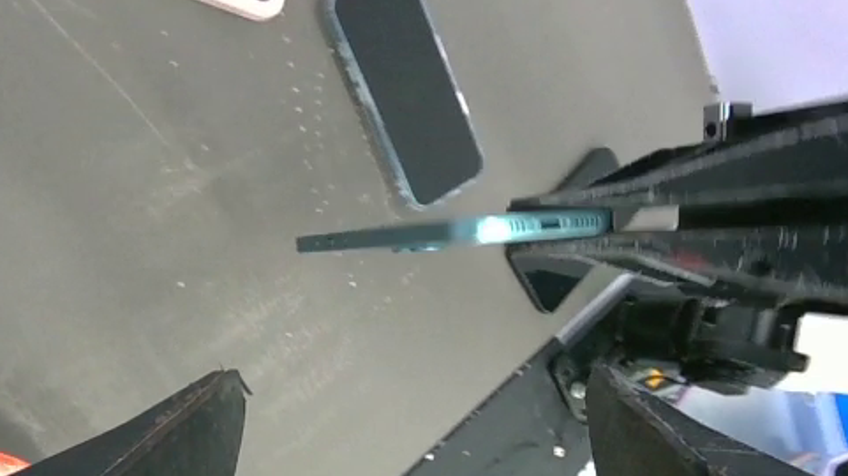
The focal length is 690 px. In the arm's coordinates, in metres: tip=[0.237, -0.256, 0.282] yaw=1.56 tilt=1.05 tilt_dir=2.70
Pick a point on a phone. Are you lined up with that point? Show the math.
Phone: at (392, 53)
Where the gripper would land, going straight down: (122, 347)
Offset right in the picture ≈ 0.161 m
Offset up in the picture ≈ 0.189 m
Picture right, in the arm's axes = (cos(yaw), sin(yaw)) = (cos(1.56), sin(1.56)) = (0.011, 1.000)
Picture up, in the arm's axes = (-sin(yaw), cos(yaw)) = (-1.000, 0.011)
Move = offset right · picture right + offset up · picture up = 0.161 · (0.011, 1.000) + 0.189 · (-1.000, 0.011) = (-0.187, 0.163) m
Target = tip + move = (0.237, -0.256) + (-0.187, 0.163) = (0.050, -0.093) m
Distance to move = √((-0.187)² + 0.163²) = 0.248 m
Lined up (within 0.02 m)? 0.248 ≥ 0.02, so no
